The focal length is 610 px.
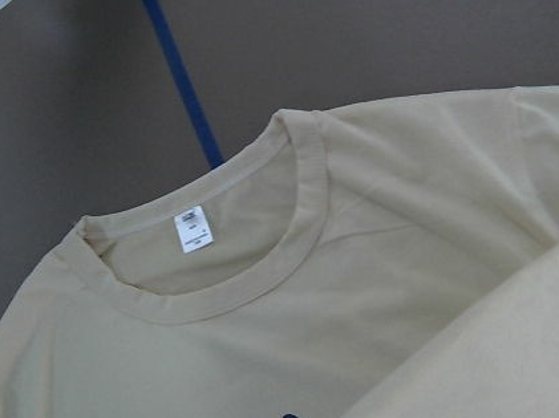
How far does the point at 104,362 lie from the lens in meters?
0.406

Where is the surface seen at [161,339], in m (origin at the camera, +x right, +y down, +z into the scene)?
(-0.076, 0.083, 0.394)

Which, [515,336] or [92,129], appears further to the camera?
[92,129]

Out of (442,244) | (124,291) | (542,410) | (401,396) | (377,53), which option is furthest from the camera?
(124,291)

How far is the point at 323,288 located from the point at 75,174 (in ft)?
0.649

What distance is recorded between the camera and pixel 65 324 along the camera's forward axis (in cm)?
41.6

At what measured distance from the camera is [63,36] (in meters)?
0.448

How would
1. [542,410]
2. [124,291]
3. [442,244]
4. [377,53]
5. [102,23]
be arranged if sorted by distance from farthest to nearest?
[102,23] → [124,291] → [377,53] → [442,244] → [542,410]

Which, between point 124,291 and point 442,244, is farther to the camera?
point 124,291

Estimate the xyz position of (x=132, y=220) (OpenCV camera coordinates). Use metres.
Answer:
(-0.099, 0.008, 0.410)

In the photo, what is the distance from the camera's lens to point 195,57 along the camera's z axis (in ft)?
1.345

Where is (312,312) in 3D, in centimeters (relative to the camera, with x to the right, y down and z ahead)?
(1.9, 6.0, 36.2)

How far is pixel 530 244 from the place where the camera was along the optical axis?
1.059 ft

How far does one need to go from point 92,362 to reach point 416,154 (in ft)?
0.817

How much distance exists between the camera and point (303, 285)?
1.202ft

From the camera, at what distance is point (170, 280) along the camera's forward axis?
1.302 ft

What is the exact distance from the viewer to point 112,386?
0.402 meters

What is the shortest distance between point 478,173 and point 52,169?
0.291 metres

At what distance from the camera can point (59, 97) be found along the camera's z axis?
0.443 metres

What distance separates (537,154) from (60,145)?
12.39 inches

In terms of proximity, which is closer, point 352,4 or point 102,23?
point 352,4

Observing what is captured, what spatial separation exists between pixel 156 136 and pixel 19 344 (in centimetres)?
17.6

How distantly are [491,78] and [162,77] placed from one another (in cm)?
21.2
